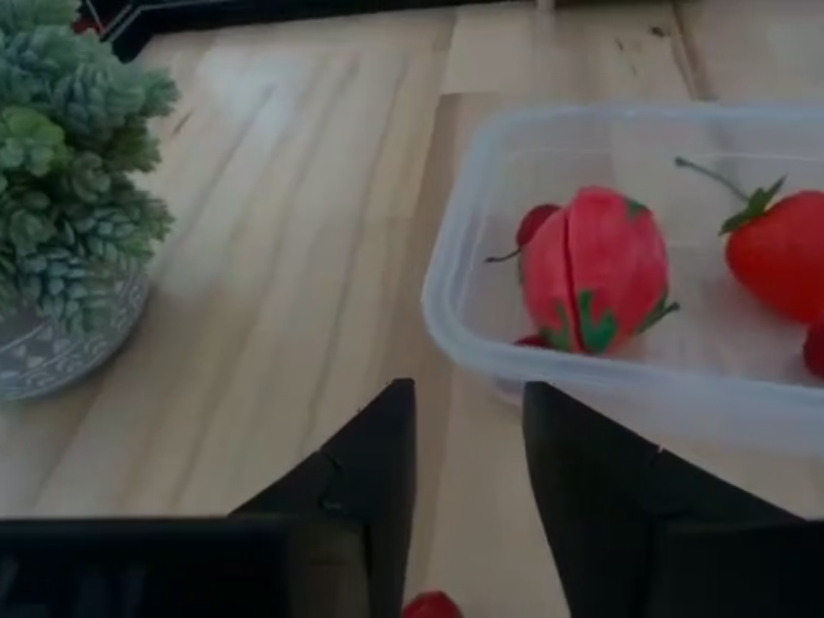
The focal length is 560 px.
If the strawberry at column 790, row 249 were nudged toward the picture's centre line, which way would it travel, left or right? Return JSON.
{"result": "left"}
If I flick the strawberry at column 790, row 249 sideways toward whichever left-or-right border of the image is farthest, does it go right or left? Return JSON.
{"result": "left"}
